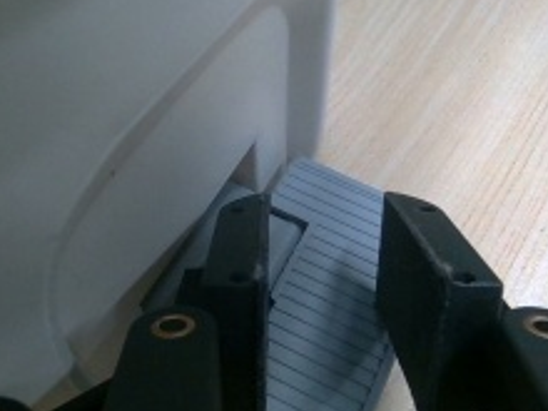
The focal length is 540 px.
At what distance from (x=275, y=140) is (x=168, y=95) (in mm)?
38

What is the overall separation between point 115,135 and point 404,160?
101 millimetres

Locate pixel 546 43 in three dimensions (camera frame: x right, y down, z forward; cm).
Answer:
(8.9, -5.3, 17.5)

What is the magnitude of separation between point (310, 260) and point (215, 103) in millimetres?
38

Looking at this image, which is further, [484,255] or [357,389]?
[484,255]

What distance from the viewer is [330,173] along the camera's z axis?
0.385 feet

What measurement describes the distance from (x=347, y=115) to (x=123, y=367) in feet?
0.38

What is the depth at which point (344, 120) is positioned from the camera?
0.16 meters

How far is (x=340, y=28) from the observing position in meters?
0.19

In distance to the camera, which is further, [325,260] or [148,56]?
[325,260]

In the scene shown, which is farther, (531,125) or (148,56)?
(531,125)

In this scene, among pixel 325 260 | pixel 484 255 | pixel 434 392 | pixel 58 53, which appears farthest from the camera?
pixel 484 255

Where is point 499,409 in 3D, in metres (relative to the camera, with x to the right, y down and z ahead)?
(0.027, 0.025, 0.065)

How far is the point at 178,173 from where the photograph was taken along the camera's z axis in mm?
81

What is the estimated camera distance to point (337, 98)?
0.17 meters

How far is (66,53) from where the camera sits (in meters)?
0.05

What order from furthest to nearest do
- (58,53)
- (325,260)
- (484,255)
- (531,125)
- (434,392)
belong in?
(531,125) → (484,255) → (325,260) → (434,392) → (58,53)

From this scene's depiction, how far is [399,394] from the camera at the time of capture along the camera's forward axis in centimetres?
10.1

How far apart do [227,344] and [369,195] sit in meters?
0.05

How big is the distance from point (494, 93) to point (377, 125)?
3.9 cm

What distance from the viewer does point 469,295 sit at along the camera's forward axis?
0.221 feet

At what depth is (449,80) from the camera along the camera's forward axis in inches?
6.59

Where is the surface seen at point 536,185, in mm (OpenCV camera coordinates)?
(70, -5, 142)
